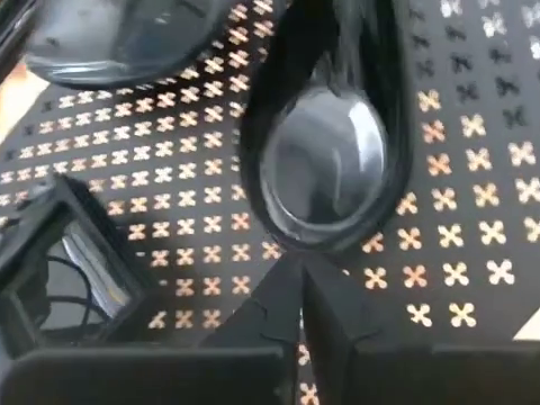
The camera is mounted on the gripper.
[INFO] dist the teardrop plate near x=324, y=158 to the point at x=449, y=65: 5.4 cm
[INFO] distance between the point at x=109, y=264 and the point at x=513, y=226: 12.9 cm
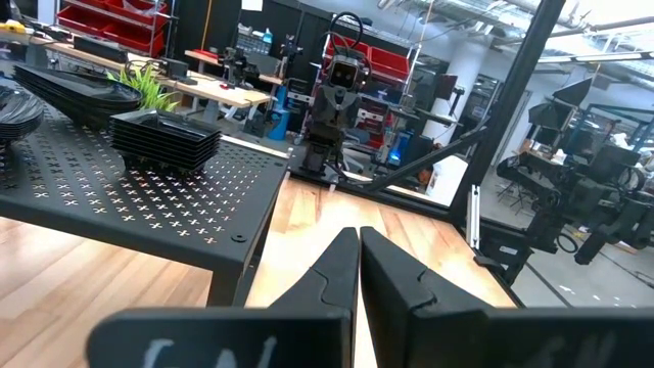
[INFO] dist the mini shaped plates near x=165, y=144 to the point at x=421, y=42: 393.0 cm
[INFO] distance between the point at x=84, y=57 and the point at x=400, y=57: 285.0 cm
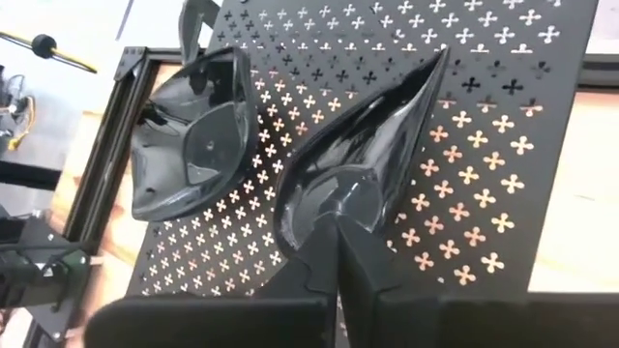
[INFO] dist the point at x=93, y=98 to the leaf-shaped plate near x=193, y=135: 51.1 cm
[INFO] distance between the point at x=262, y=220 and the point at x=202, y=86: 8.7 cm
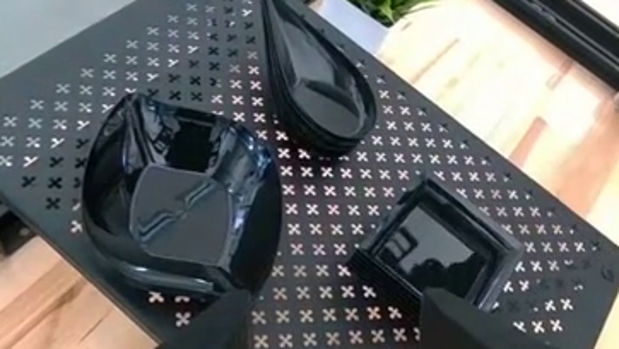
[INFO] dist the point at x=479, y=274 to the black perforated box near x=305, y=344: 9.2 cm
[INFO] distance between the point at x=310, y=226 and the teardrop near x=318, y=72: 8.1 cm
